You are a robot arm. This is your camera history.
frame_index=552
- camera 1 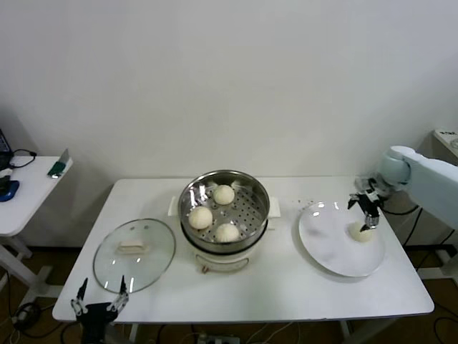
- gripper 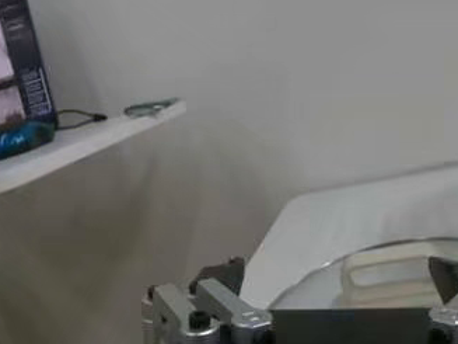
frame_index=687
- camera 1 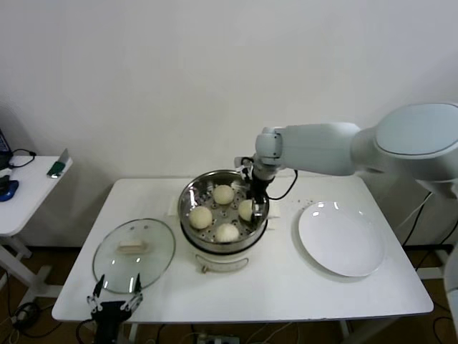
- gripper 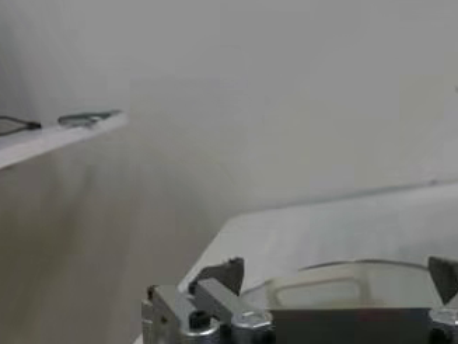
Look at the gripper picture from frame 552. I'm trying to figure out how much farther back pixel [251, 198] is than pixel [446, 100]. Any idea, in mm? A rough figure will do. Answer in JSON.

{"answer_mm": 189}

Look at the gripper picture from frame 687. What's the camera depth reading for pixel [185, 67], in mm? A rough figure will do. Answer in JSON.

{"answer_mm": 781}

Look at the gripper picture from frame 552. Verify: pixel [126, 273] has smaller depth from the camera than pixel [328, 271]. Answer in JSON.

{"answer": false}

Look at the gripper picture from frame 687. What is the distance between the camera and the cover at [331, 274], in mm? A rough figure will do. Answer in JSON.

{"answer_mm": 382}

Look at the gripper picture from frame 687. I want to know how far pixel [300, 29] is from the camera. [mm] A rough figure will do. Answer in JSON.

{"answer_mm": 704}

